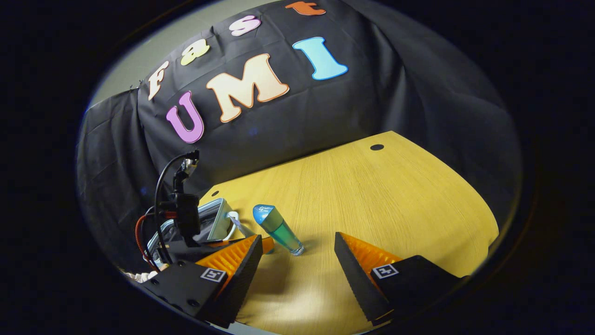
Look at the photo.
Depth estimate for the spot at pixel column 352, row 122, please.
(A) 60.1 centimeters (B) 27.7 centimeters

(A)

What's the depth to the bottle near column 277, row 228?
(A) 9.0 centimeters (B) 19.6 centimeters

(B)

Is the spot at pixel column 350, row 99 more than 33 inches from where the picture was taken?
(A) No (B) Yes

(A)

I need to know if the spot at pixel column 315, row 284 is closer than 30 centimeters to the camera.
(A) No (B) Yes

(B)

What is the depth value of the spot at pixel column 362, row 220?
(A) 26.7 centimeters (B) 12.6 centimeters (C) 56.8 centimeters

(A)

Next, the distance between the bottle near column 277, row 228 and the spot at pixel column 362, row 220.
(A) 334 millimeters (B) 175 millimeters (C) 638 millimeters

(B)

